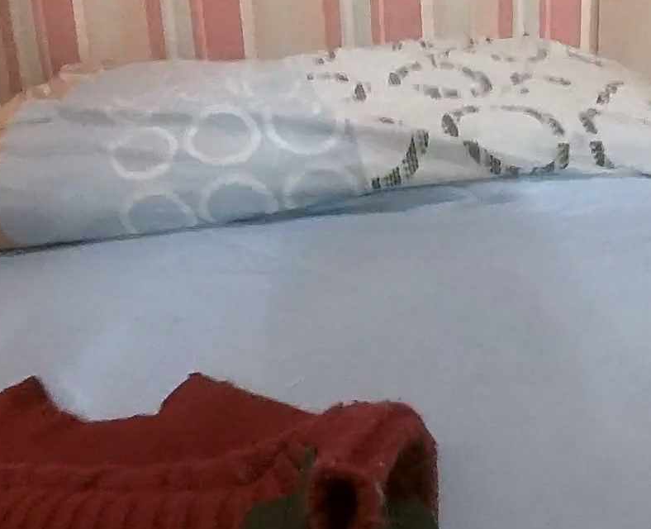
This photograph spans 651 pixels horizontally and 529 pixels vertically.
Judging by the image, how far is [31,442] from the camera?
0.960 ft

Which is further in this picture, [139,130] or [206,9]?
[206,9]

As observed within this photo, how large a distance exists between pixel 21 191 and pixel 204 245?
280 millimetres

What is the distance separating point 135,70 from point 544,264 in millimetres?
852

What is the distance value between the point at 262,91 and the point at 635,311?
20.98 inches

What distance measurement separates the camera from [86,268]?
547 millimetres

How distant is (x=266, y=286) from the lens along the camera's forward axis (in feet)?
1.548

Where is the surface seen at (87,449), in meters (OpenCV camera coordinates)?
(-0.154, 0.114, 0.287)

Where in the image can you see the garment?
[2, 510]

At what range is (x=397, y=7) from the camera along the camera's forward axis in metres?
1.378

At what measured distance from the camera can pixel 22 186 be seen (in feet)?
1.939

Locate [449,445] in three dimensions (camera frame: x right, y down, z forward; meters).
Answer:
(0.075, 0.108, 0.287)

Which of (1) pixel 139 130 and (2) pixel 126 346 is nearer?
(2) pixel 126 346

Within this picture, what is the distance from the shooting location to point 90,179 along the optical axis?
1.935 ft

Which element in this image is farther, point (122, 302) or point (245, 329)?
point (122, 302)

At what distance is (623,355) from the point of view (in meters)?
0.341

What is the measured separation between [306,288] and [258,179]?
186 mm

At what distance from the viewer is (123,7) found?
1.346 m
